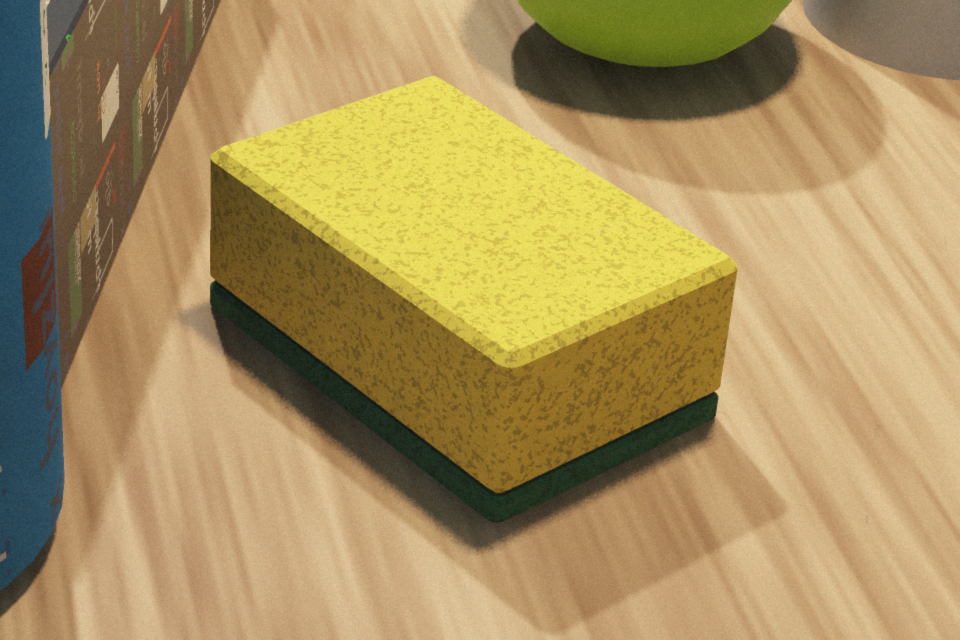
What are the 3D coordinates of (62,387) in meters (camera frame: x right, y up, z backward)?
(-0.081, -0.013, -0.462)

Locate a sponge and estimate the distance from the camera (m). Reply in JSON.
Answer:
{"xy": [469, 292], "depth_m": 0.431}

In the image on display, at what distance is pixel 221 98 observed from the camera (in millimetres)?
563

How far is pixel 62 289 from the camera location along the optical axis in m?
0.45

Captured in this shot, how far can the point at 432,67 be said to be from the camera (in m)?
0.58

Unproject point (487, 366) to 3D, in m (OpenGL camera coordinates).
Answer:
(0.001, -0.008, -0.418)

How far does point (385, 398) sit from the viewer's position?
1.468 ft

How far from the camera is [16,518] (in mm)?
399

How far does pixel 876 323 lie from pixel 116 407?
0.524ft

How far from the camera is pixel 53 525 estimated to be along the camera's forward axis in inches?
16.36

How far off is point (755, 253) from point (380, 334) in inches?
4.43

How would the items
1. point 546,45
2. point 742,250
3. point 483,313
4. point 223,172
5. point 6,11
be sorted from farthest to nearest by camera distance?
point 546,45 > point 742,250 > point 223,172 > point 483,313 > point 6,11

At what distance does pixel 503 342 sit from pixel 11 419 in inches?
3.42

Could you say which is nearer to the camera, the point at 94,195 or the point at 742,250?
the point at 94,195

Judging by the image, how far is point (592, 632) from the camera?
0.41 meters

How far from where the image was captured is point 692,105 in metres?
0.57

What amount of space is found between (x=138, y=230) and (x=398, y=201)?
80 millimetres

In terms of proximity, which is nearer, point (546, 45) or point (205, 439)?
point (205, 439)
